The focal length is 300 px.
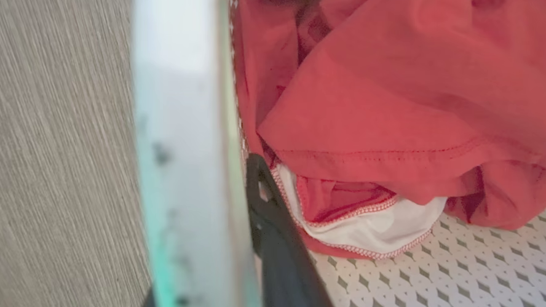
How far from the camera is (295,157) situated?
15.9cm

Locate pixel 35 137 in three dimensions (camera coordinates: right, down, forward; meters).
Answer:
(-0.156, -0.010, 0.182)

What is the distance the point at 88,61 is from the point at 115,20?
3.1 centimetres

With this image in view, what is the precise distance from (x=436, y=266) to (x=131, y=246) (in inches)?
8.00

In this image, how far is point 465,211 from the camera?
20.1cm

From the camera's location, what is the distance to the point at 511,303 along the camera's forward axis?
0.16 m

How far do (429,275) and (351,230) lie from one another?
0.05m

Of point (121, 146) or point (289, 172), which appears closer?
point (289, 172)

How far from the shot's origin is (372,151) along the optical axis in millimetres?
154

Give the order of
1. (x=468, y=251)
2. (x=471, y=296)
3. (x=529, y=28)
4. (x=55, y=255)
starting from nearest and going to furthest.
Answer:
1. (x=529, y=28)
2. (x=471, y=296)
3. (x=468, y=251)
4. (x=55, y=255)

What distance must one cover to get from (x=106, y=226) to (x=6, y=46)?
13.6cm

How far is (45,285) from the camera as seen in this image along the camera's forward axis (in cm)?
22.1

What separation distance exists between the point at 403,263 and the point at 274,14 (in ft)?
0.51

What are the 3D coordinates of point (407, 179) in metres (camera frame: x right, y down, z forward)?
(0.069, 0.013, 0.162)

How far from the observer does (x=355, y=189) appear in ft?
0.58

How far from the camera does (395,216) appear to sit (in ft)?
0.60

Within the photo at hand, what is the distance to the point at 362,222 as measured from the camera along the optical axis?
0.585ft

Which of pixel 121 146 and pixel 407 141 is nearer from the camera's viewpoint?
pixel 407 141

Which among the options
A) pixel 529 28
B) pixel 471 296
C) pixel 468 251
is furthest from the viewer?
pixel 468 251

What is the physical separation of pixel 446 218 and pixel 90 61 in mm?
249

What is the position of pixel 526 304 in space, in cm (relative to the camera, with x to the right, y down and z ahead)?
(12.7, 7.6, 16.3)

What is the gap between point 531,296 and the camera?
0.17 meters

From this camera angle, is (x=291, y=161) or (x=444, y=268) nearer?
(x=291, y=161)
